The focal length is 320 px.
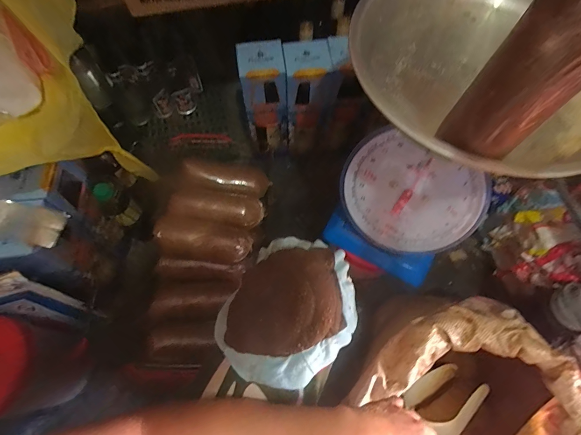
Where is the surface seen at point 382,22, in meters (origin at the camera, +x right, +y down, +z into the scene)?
(0.116, -0.245, 0.408)

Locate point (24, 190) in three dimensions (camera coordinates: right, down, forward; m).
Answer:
(-0.448, -0.046, 0.547)

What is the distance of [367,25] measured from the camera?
392mm

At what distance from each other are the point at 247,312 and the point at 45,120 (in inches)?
15.36

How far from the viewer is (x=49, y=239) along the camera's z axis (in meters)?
0.52

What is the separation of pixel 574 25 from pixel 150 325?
62.8 cm

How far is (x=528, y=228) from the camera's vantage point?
65.5 cm

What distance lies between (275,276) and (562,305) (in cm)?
51.3

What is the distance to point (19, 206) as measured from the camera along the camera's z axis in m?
0.53

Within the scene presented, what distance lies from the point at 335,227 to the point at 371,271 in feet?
0.37

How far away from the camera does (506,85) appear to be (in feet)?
0.78

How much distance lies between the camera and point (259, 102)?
730 millimetres

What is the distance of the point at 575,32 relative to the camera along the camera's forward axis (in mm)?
184

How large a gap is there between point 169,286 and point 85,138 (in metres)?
0.28

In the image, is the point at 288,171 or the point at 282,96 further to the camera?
the point at 288,171

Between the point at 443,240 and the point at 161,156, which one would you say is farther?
the point at 161,156

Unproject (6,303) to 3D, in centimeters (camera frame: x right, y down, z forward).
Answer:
(-48.4, 14.7, 55.3)

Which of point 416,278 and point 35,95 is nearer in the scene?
point 35,95

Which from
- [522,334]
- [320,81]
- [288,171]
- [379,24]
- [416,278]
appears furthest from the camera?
[288,171]

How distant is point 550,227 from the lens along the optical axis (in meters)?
0.63

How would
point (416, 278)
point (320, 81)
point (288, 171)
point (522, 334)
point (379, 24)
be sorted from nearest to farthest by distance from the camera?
point (379, 24), point (522, 334), point (416, 278), point (320, 81), point (288, 171)

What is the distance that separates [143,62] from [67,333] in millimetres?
677

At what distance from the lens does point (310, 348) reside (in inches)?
12.13
